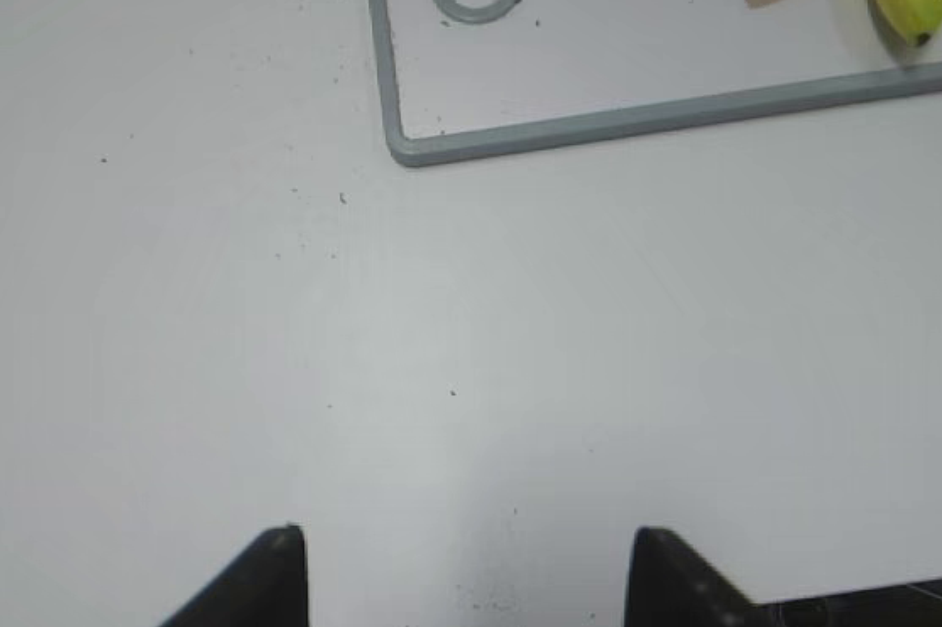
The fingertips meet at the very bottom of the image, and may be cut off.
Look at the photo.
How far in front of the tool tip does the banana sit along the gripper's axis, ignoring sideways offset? 24.6 centimetres
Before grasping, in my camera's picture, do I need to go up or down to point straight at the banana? up
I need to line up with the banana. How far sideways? 17.4 centimetres right
